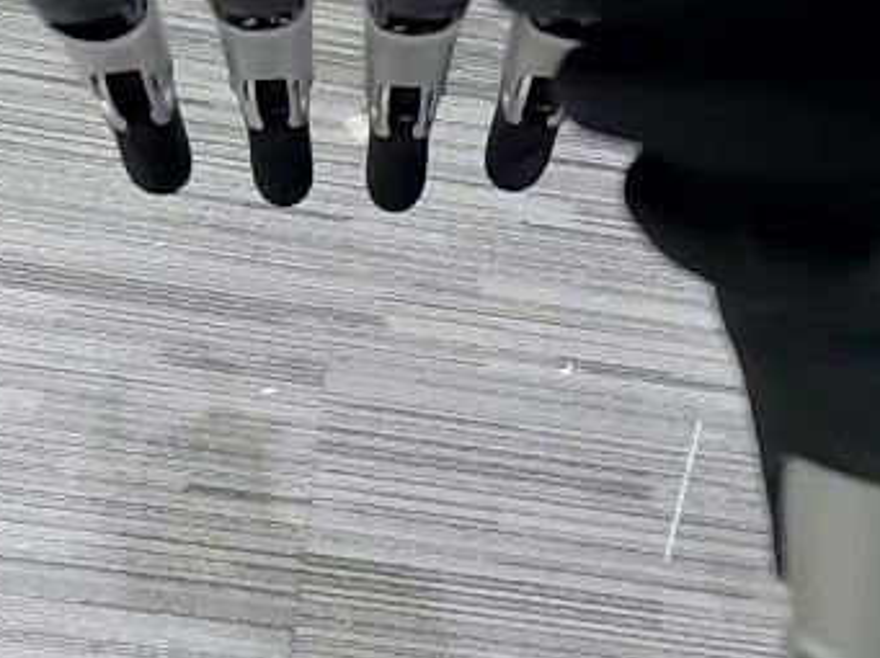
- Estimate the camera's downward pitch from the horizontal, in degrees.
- Approx. 54°.
